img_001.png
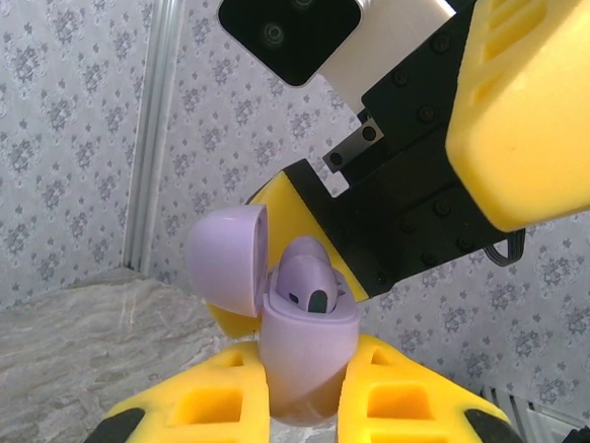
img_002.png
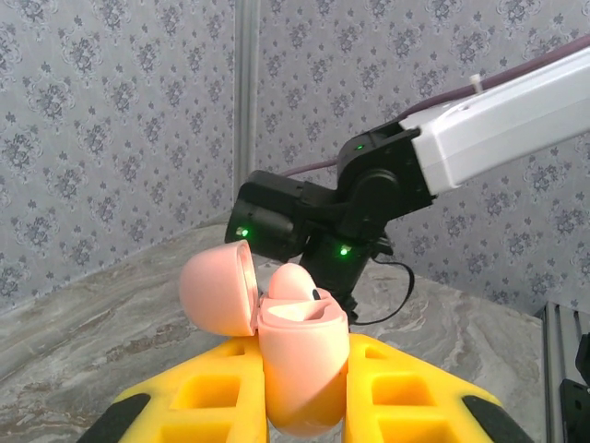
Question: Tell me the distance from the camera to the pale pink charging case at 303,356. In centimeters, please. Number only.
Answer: 7.2

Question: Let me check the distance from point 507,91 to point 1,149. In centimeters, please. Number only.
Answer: 61.8

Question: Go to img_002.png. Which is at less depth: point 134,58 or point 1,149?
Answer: point 1,149

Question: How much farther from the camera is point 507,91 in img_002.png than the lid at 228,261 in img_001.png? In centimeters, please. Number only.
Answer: 17.5

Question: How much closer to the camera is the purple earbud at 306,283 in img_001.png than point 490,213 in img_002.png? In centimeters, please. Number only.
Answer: 61.0

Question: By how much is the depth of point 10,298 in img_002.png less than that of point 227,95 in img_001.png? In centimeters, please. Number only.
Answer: 19.4

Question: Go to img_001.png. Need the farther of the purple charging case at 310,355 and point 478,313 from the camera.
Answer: point 478,313

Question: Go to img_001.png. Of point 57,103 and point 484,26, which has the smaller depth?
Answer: point 484,26

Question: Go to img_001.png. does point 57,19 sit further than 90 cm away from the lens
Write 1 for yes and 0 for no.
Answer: 0

